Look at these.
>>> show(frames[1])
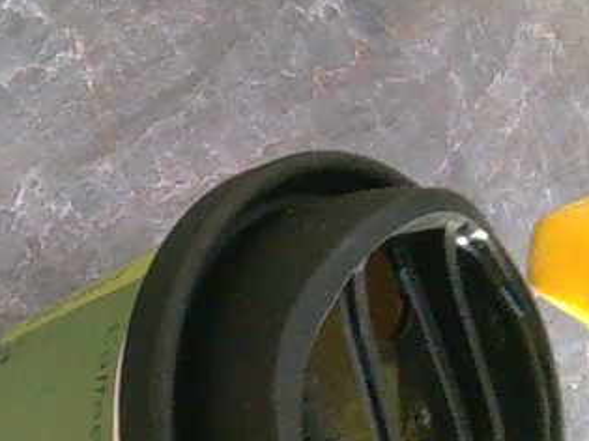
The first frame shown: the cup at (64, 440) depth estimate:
0.119 meters.
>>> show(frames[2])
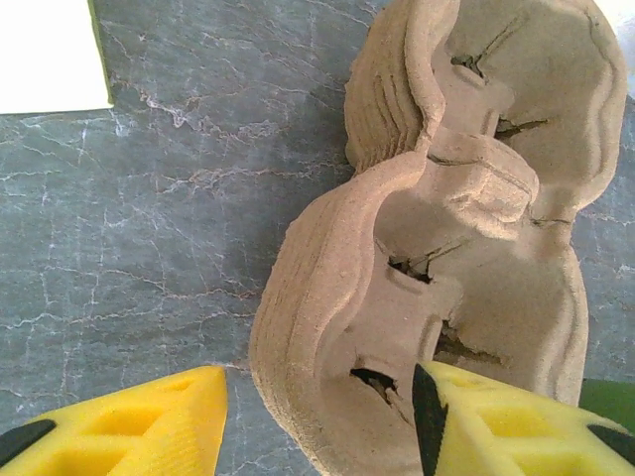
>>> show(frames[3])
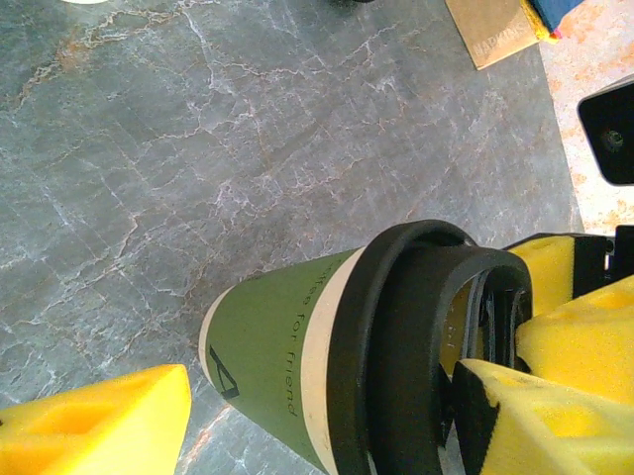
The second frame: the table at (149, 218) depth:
0.173 meters.
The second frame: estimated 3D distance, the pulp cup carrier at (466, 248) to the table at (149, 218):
0.134 meters.
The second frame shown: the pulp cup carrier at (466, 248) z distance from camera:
0.145 meters.
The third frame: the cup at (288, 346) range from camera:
0.109 meters.
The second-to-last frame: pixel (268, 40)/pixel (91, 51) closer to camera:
Pixel (91, 51).
